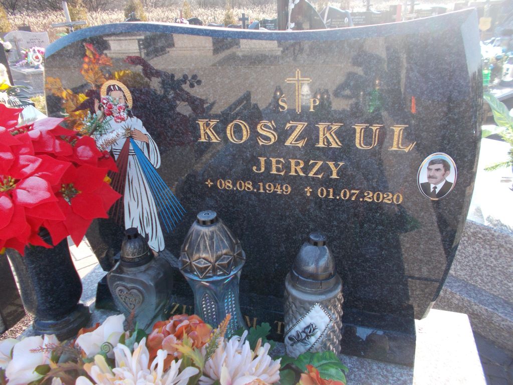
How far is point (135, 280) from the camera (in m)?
0.776
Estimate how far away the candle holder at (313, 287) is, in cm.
70.1
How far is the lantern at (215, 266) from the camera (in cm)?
74.4
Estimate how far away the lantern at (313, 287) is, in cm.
70.1
